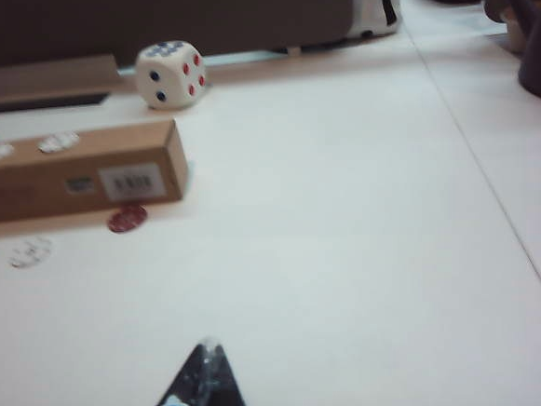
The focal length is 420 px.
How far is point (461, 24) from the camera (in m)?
0.76
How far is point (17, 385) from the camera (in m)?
0.28
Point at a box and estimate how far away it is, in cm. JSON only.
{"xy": [58, 183], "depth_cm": 42.9}
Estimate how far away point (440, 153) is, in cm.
43.9
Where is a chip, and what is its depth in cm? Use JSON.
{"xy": [127, 219], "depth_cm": 42.5}
